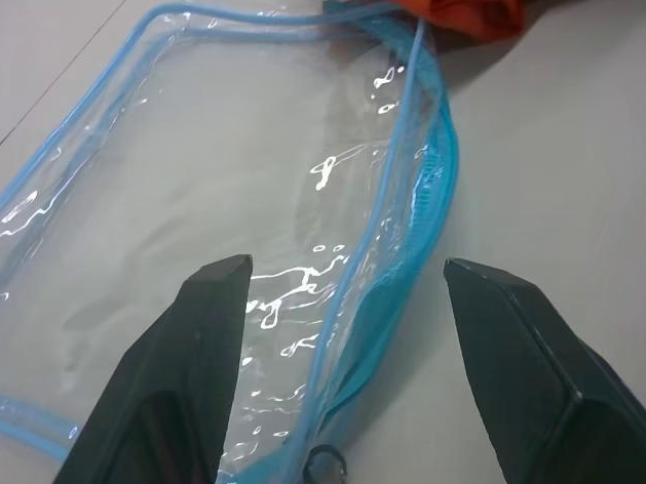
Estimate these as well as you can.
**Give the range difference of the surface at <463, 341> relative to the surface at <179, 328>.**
2.3 centimetres

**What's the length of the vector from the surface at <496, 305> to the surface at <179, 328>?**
5.7 centimetres

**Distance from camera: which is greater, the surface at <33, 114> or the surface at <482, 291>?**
the surface at <33, 114>

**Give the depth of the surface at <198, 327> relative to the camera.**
6.7 centimetres

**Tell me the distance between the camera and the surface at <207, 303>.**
7.3 centimetres

